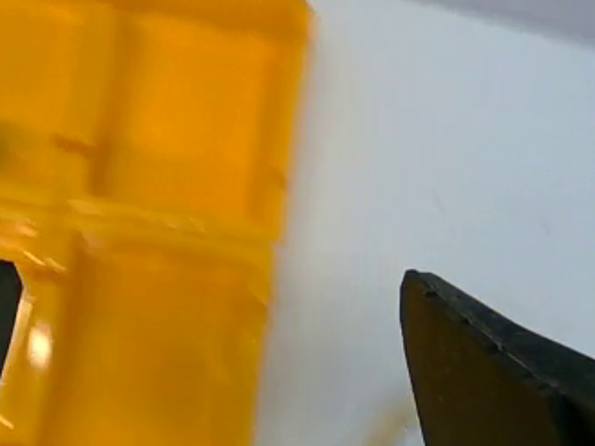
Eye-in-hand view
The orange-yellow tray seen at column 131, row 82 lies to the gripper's left.
